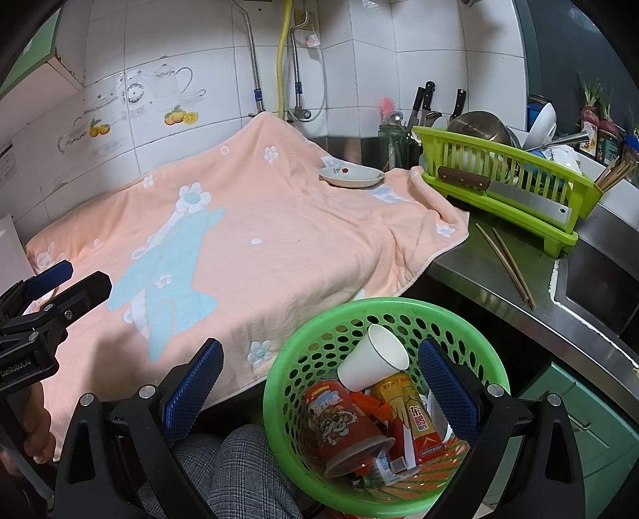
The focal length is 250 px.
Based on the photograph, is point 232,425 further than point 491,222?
No

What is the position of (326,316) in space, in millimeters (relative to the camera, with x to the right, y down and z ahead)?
(10, 55, 306)

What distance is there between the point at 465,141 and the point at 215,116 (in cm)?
64.7

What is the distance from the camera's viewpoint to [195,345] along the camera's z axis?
24.3 centimetres

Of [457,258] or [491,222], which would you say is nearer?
[457,258]

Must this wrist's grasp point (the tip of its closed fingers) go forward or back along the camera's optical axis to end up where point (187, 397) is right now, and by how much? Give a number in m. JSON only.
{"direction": "back", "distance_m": 0.058}

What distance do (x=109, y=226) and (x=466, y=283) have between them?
31.59 inches

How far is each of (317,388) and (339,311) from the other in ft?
0.339

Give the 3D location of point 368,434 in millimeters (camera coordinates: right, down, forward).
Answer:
(53, 172, 218)

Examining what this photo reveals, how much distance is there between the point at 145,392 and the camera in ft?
0.204

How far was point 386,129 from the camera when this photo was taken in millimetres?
650

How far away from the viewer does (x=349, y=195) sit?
55.4 cm

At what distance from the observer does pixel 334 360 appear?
34.1 cm

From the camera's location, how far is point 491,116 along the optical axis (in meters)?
0.374

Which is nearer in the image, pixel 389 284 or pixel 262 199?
pixel 389 284

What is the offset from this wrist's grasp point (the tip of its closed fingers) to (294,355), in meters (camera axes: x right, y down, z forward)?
(-0.029, 0.058, 0.142)

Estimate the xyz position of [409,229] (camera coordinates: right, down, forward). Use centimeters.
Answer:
(15.5, -7.4, 39.9)

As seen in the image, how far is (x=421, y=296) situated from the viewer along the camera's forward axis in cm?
37.9

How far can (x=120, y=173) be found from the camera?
0.463 m

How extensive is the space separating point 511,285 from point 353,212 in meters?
0.307

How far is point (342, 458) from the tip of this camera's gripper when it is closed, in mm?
166

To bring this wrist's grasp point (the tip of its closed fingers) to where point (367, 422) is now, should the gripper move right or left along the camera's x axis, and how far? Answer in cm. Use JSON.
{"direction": "right", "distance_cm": 5.4}

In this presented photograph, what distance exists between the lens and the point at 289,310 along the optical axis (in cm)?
30.0

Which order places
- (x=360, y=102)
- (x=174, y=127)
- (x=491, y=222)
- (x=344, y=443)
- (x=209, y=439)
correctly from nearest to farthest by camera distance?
(x=344, y=443) → (x=209, y=439) → (x=491, y=222) → (x=174, y=127) → (x=360, y=102)

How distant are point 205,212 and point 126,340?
0.403m

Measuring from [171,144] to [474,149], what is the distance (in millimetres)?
741

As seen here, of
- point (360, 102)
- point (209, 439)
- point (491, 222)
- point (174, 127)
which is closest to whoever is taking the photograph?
point (209, 439)
